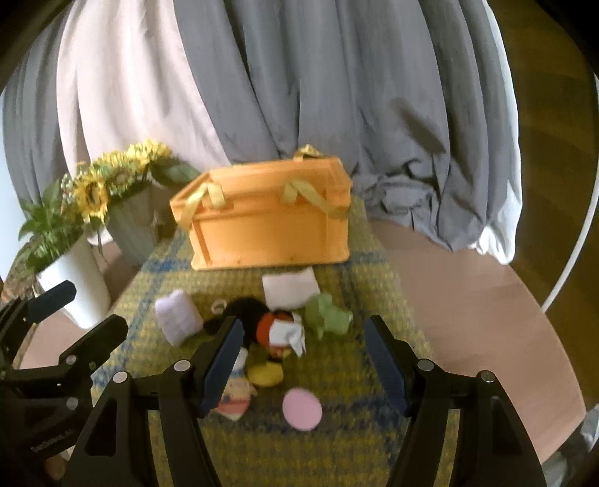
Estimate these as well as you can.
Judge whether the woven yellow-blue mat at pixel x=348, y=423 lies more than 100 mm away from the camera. yes
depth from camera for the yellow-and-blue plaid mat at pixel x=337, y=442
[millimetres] About 168 mm from the camera.
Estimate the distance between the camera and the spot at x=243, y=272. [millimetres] About 390 mm from the camera.
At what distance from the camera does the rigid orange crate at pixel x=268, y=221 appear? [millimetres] Roughly 348 mm from the viewpoint.
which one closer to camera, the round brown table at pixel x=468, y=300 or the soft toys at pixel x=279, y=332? The soft toys are nearer the lens.
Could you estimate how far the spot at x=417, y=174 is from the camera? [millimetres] Estimated at 466 mm.
